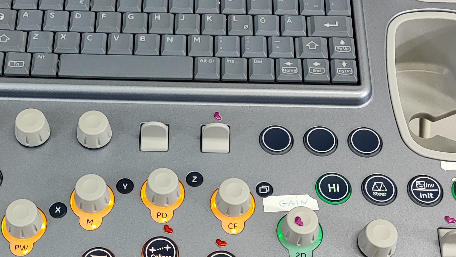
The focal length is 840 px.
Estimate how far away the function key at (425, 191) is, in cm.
50.1
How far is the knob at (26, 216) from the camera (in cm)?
45.9
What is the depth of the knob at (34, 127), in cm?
48.7
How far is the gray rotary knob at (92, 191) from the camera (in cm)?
49.4
